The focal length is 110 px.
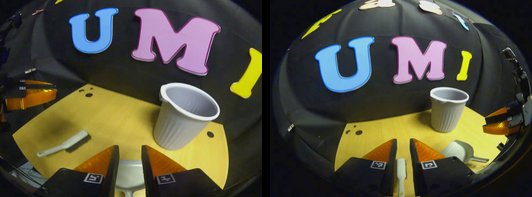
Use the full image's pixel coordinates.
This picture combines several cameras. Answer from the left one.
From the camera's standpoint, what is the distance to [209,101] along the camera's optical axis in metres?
0.354

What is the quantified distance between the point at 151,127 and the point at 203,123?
0.893ft

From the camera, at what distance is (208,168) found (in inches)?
10.12

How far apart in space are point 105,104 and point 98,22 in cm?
50.7

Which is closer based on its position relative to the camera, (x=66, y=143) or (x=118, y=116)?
(x=66, y=143)

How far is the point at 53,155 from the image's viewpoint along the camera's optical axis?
28.8cm

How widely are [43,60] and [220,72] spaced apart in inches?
45.37

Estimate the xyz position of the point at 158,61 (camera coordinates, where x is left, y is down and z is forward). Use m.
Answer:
(-0.119, -0.186, 0.445)

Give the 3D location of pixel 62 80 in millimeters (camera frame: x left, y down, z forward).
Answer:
(582, -178, 786)

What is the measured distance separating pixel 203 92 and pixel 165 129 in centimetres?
25.6

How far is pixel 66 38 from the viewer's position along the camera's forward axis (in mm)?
505

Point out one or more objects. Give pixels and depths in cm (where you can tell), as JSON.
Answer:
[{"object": "tabletop", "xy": [117, 118], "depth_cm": 51.9}, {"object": "dustpan", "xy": [128, 179]}, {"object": "broom", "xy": [66, 144], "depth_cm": 29.6}, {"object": "white ribbed bin", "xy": [183, 117], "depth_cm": 26.1}]

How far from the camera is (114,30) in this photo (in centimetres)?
39.8

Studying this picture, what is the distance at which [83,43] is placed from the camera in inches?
19.13

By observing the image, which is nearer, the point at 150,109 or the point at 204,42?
the point at 204,42

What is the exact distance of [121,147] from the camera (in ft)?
1.241

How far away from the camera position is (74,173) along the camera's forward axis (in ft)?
0.206

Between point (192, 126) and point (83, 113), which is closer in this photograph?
point (192, 126)
